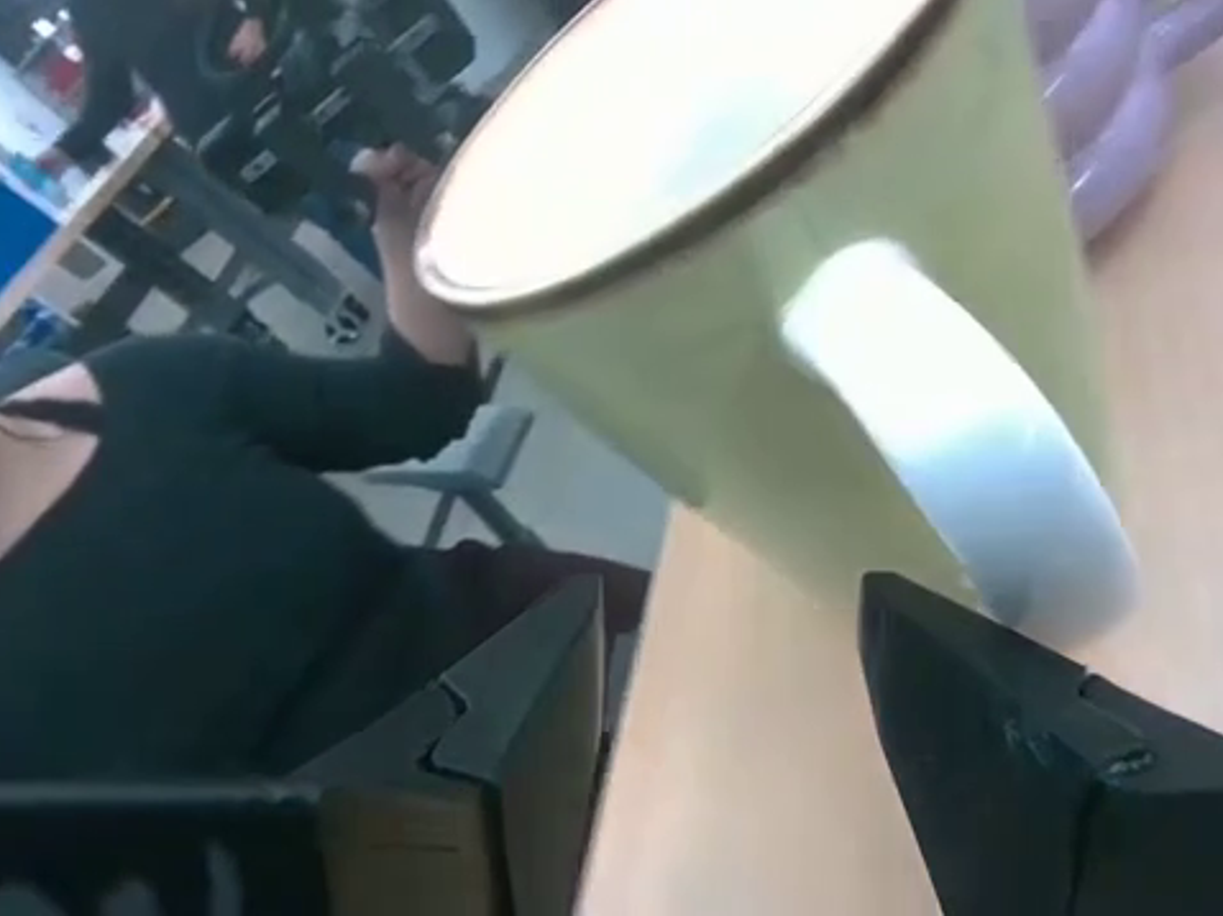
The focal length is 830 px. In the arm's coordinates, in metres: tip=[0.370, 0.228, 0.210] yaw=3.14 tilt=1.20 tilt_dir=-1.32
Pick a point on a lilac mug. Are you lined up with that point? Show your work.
Lilac mug: pixel (1114, 42)
Where the gripper would land, going straight down: (932, 797)
Error right in the picture ≈ 0.091 m
Error up in the picture ≈ 0.129 m
Picture right, in the arm's axes = (cos(yaw), sin(yaw)) = (cos(3.14), sin(3.14)) = (-1.000, 0.002)
Picture up, in the arm's axes = (-sin(yaw), cos(yaw)) = (-0.002, -1.000)
Move = error right × picture right + error up × picture up = 0.091 × (-1.000, 0.002) + 0.129 × (-0.002, -1.000) = (-0.091, -0.129) m
Target = tip + move = (0.370, 0.228) + (-0.091, -0.129) = (0.279, 0.099) m
Distance to move = √((-0.091)² + (-0.129)²) = 0.158 m
Lined up (within 0.02 m)? 0.158 ≥ 0.02, so no
